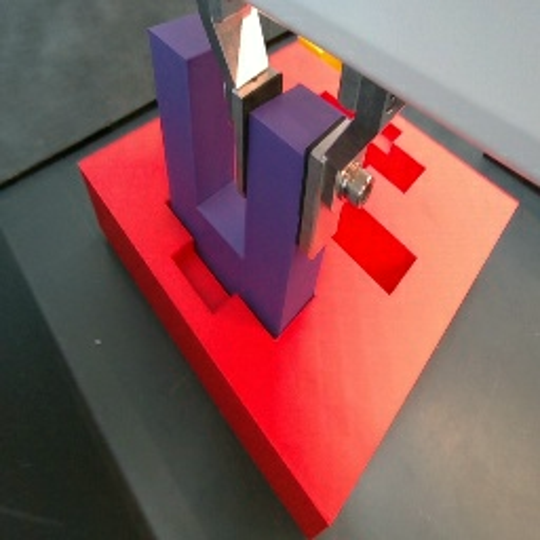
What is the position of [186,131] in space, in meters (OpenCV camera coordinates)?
(-0.039, -0.053, 0.166)

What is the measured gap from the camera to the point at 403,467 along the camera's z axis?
203 millimetres

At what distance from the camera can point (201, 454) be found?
7.82 inches

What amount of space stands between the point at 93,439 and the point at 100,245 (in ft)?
0.405

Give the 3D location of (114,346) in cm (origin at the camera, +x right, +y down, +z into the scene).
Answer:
(-10.3, 3.9, 22.7)

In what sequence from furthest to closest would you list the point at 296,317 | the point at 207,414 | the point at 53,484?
1. the point at 207,414
2. the point at 296,317
3. the point at 53,484

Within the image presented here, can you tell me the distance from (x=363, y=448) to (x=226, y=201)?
12.3 centimetres

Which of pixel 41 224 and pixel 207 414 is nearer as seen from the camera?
pixel 207 414

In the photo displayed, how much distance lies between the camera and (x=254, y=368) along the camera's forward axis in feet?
0.558

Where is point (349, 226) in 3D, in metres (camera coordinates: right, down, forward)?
(0.065, -0.026, 0.250)

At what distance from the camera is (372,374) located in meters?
0.173

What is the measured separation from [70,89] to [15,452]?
0.269 m

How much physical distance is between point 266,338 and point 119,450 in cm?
10.5

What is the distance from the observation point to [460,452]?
210 mm

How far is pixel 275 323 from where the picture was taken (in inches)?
6.87

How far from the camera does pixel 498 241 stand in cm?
30.1

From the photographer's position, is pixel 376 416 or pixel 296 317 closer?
pixel 376 416

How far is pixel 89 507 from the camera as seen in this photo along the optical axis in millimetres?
150

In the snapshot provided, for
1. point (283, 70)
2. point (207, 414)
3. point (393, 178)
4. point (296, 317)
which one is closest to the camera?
point (296, 317)

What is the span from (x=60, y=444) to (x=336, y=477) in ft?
0.436

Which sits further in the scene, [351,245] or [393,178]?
[393,178]

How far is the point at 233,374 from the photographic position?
6.61 inches

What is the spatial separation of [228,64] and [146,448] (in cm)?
16.8
